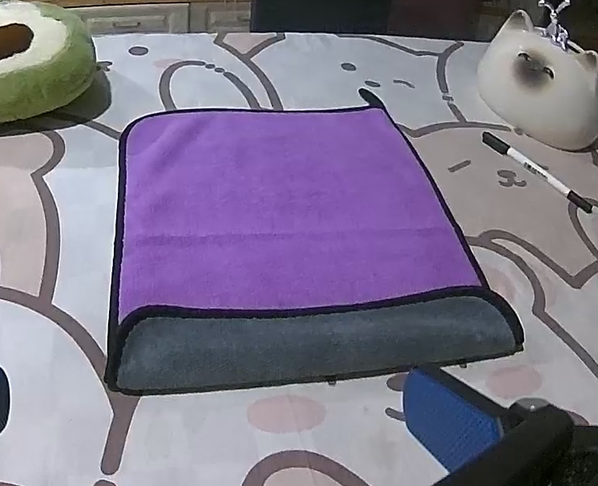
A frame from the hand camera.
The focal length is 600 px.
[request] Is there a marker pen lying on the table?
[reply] Yes, a white and black marker pen is lying on the right side of the table.
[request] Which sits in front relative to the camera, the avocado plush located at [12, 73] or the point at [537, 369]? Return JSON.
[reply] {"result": "point at [537, 369]"}
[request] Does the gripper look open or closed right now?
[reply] It looks open.
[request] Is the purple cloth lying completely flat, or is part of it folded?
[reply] It is mostly spread out, with its near edge folded over to show the grey underside.
